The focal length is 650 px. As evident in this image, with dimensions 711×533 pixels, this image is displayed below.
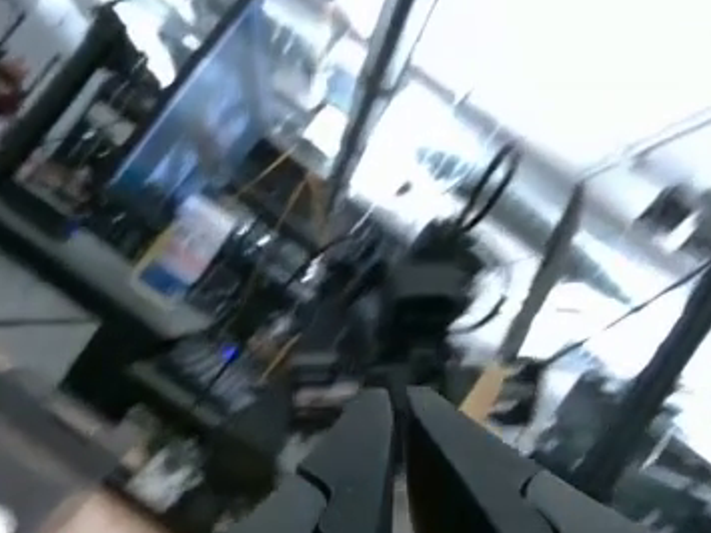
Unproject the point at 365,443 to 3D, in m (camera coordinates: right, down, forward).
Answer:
(0.001, 0.023, 0.082)

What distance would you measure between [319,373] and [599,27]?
3.399m

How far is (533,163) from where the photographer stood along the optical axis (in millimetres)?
4422

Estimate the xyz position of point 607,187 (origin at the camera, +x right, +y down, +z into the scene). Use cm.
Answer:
(164.6, -51.4, 432.3)

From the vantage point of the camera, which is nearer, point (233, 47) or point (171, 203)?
point (233, 47)

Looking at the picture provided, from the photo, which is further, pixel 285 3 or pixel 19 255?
pixel 285 3

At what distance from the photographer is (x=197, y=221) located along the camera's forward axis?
122.6 centimetres

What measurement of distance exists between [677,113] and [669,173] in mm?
498

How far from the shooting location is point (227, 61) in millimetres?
1168

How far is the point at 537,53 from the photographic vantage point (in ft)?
12.377

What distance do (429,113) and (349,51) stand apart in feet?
2.286

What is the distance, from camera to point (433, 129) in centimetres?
455.0

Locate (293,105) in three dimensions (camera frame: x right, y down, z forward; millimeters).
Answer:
(-435, -1113, 4540)

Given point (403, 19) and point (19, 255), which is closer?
point (19, 255)

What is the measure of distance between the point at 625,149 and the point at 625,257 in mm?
750

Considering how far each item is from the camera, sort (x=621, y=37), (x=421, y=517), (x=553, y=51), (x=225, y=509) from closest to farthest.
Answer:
(x=421, y=517), (x=225, y=509), (x=621, y=37), (x=553, y=51)

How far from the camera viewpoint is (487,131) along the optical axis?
452.0 cm

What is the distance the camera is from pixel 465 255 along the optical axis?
515mm

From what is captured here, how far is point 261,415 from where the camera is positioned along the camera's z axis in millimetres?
761

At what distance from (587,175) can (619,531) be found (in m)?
4.602

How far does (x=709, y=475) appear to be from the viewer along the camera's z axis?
408.2cm

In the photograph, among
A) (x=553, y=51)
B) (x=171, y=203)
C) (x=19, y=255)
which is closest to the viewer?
(x=19, y=255)

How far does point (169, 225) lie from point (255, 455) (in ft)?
2.036
